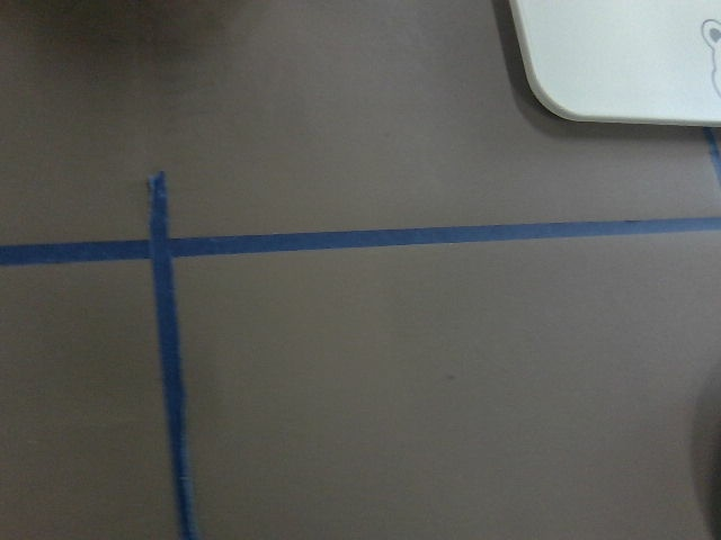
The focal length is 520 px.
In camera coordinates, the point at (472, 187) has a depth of 0.327 m.
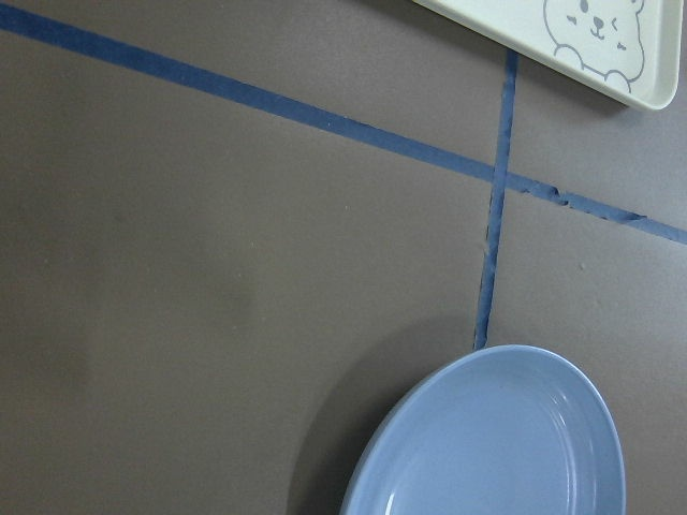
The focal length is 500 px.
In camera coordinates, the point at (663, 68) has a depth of 0.362 m.
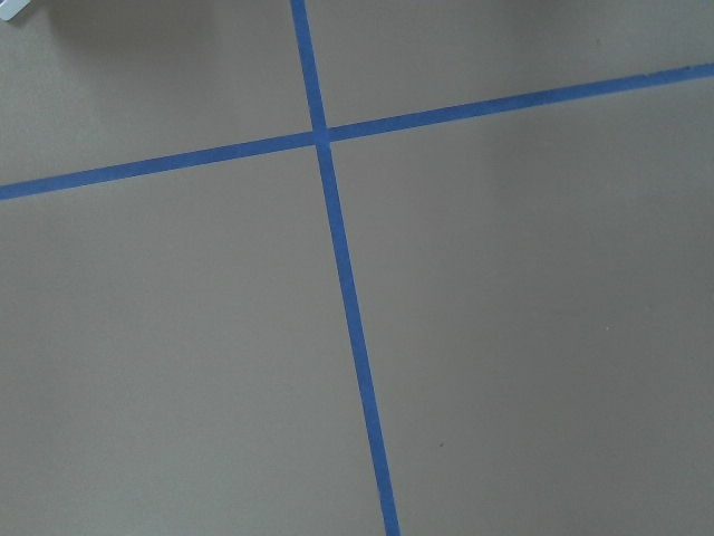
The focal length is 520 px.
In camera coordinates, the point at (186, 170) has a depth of 0.361 m.
